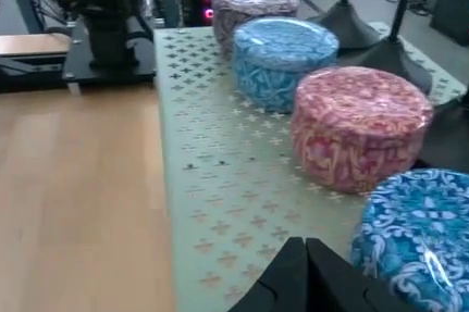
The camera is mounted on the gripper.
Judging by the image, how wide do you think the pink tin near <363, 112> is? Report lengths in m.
0.057
